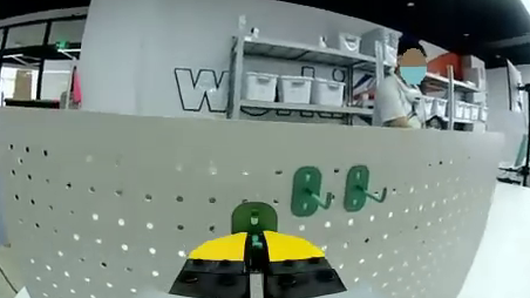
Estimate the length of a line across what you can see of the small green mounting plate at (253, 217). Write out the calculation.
Physical size ≈ 2.5 cm
Edges: (231, 218), (277, 218)
Size in the image = 277 - 231 = 46 px
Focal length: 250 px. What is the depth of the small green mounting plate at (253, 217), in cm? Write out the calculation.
Distance = focal length · physical size / size in the image = 250 · 2.5 / 46 = 13.6 cm
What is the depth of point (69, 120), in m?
0.17
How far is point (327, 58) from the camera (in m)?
2.64
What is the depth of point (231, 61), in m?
2.72
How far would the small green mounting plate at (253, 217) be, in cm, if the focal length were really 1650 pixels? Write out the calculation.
Distance = focal length · physical size / size in the image = 1650 · 2.5 / 46 = 89.7 cm
